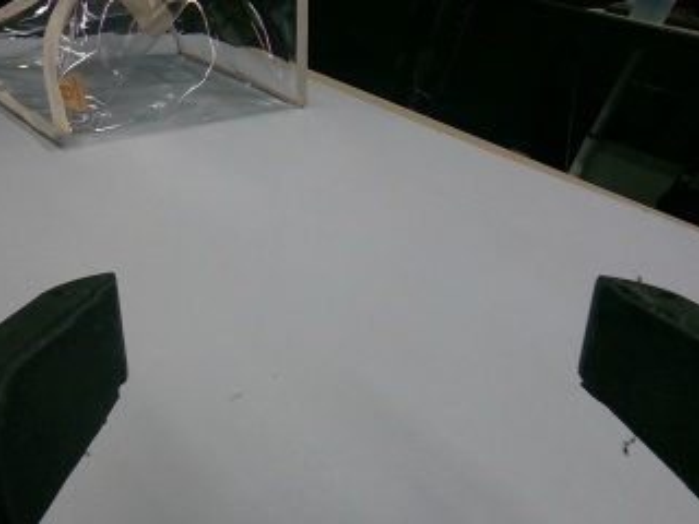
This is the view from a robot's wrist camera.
(1) depth of the point at [202, 391]
a: 18 cm b: 38 cm
Solution: a
(2) How far apart are the point at [66, 29] and the point at [418, 481] in real space, point to point?
a: 41 cm b: 64 cm
Solution: a
(3) From the camera's viewpoint, is the point at [418, 481] closer in than the point at [420, 66]?
a: Yes b: No
Solution: a
(4) How far is it from the point at [477, 293] over to the point at [202, 391]?
a: 8 cm b: 16 cm
Solution: b
(5) Give me the range from the camera to the point at [66, 29].
a: 166 cm b: 36 cm c: 17 cm d: 78 cm
Solution: b
(6) Say the depth of the point at [429, 51].
a: 198 cm b: 65 cm c: 113 cm
Solution: a
